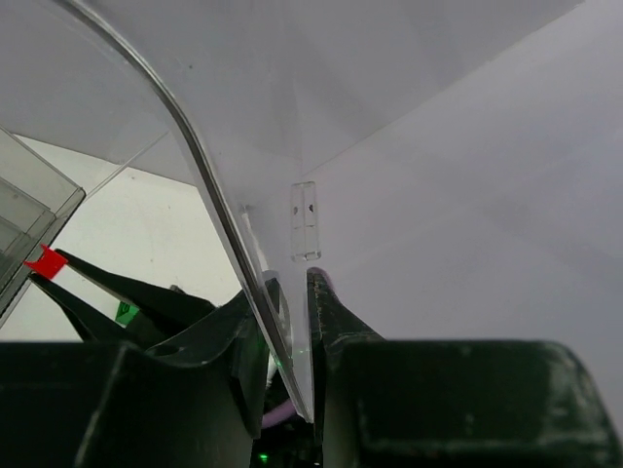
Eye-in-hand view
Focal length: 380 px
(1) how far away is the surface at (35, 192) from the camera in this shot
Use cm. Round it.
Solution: 36 cm
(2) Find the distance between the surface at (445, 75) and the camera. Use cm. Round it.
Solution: 75 cm
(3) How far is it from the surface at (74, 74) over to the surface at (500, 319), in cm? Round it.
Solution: 77 cm
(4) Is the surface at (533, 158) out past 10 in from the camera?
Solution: Yes
